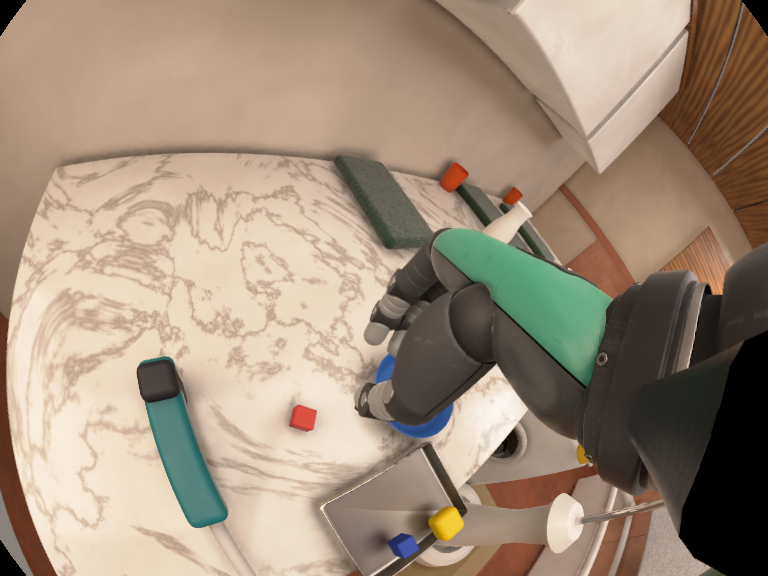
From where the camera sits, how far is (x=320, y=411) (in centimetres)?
42.6

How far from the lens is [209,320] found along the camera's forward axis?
1.337ft

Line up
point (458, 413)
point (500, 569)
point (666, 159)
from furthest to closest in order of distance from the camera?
1. point (666, 159)
2. point (500, 569)
3. point (458, 413)

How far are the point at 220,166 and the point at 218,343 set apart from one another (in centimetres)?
50.3

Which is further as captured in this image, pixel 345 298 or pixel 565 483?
pixel 565 483

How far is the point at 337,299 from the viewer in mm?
579

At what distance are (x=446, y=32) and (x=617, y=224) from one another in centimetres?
228.3

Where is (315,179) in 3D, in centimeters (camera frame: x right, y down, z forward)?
(-20.9, -33.1, 78.3)

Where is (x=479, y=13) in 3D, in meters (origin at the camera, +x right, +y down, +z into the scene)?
(0.224, -0.645, 0.391)

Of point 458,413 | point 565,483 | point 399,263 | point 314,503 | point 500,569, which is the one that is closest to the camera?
point 314,503

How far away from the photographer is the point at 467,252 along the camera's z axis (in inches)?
4.54

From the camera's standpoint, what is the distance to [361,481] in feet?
1.19

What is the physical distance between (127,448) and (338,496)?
324 millimetres

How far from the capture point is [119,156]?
17.61 inches

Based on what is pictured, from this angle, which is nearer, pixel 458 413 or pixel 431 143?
pixel 458 413

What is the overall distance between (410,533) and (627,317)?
52.2cm

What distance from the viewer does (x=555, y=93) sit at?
2.007 feet

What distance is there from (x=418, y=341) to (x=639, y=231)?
2.78 meters

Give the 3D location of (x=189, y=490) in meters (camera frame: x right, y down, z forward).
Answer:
(-0.218, 0.227, 0.195)

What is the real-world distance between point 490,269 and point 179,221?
61.7 cm

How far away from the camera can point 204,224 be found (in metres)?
0.50

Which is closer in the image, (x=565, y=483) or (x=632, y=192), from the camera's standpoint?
(x=632, y=192)

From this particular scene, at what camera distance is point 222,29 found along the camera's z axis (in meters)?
0.35
